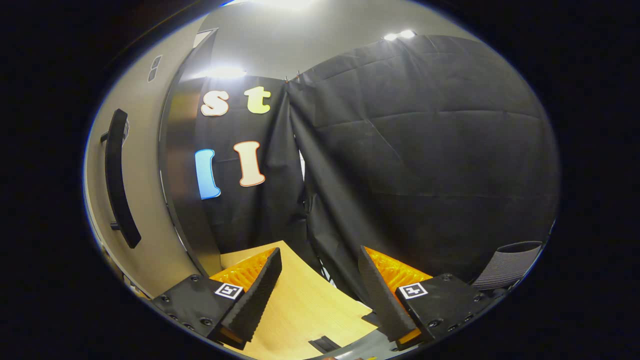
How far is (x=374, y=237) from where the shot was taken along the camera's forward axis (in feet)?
2.29

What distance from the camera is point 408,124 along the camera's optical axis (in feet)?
1.68

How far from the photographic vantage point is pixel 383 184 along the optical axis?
0.63 meters

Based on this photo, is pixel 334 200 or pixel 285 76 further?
pixel 285 76

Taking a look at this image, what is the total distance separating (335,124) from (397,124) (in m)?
0.33

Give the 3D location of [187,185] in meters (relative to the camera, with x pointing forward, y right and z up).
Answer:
(0.347, -0.390, -0.005)

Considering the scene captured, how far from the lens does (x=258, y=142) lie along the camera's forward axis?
0.98 metres

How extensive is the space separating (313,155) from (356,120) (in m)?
0.36

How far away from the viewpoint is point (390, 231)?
64.2cm

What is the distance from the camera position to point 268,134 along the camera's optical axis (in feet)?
3.34

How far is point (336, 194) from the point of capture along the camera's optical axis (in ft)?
2.72

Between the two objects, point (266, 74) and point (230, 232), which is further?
point (266, 74)

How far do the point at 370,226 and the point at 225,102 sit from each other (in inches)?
47.72

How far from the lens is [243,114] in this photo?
2.916 feet

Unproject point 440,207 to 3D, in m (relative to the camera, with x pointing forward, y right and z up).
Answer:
(0.470, 0.451, -0.102)

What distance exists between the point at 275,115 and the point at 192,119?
0.73 metres

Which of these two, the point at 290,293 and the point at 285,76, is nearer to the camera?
the point at 290,293
